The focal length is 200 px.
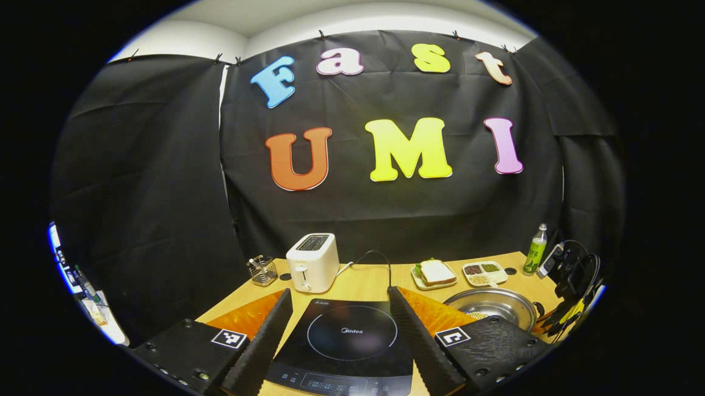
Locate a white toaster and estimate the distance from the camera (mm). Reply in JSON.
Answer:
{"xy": [314, 262], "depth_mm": 490}

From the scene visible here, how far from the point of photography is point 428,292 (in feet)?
1.59

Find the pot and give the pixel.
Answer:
(505, 299)

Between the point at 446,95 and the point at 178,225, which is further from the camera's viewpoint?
the point at 446,95

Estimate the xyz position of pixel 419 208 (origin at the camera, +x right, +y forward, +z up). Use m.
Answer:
(0.259, 0.726, -0.042)

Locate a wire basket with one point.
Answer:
[262, 270]

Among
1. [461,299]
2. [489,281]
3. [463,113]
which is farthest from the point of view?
[463,113]

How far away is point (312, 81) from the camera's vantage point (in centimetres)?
71.5

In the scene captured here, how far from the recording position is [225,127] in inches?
30.19

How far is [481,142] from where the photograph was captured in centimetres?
65.0

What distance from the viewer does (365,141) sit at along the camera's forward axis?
0.72 metres

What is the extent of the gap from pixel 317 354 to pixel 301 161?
0.74m

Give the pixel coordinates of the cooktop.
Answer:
[346,351]

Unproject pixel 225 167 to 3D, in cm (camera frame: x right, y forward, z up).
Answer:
(-60.7, 78.6, 17.5)

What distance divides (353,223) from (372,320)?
464 millimetres

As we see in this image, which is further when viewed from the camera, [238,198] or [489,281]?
[238,198]

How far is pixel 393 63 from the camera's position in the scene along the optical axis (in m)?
0.66

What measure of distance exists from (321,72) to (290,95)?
188mm

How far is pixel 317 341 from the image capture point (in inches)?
10.87

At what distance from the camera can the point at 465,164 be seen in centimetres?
67.7

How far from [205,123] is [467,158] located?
3.726 feet
